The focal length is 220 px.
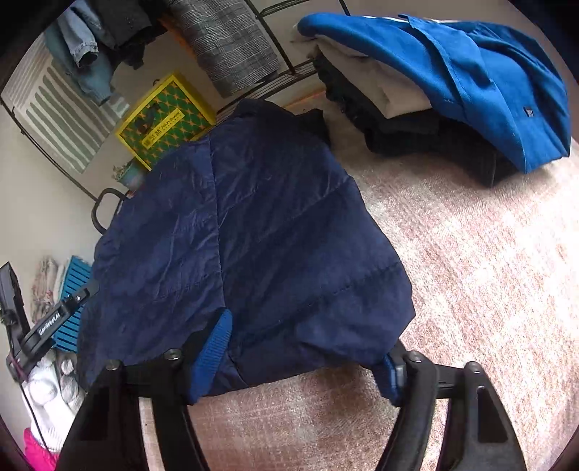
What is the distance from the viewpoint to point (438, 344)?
105 mm

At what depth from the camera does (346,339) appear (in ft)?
0.305

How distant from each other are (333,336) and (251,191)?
5.87 inches

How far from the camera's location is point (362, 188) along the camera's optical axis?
0.184 meters

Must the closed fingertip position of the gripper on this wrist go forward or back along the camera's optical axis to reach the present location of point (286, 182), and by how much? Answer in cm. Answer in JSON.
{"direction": "forward", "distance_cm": 5.4}

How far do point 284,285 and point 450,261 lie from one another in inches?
4.50

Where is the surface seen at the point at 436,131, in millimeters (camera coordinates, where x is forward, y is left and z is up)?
(129, -113, 93)

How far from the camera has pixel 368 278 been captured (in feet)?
0.358

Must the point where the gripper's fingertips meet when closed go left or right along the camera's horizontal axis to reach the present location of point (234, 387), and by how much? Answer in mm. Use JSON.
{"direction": "left", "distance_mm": 37}

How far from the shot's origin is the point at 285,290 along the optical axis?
0.425ft

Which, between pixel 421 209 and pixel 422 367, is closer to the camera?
pixel 422 367

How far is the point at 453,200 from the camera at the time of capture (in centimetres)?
14.1

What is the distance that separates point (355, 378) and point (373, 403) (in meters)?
0.021

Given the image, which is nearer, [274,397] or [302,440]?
[302,440]

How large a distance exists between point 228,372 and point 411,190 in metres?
0.191

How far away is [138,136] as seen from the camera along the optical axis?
2.076 feet

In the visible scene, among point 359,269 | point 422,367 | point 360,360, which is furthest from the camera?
point 359,269

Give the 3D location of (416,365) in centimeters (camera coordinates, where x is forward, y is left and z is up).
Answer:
(6.4, -4.5, -4.2)

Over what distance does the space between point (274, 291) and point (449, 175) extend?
175 millimetres

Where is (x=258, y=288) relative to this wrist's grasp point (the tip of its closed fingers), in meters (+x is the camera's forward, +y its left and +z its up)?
(0.013, 0.023, 0.012)

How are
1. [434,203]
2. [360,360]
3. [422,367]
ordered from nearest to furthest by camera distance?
[422,367]
[360,360]
[434,203]

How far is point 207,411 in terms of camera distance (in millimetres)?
136

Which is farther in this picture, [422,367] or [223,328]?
[223,328]

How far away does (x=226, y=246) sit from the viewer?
17.7 centimetres

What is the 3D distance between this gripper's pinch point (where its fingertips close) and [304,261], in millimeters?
31

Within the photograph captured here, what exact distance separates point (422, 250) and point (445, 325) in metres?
0.055

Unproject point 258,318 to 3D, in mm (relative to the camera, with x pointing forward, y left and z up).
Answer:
(129, 20, -41)
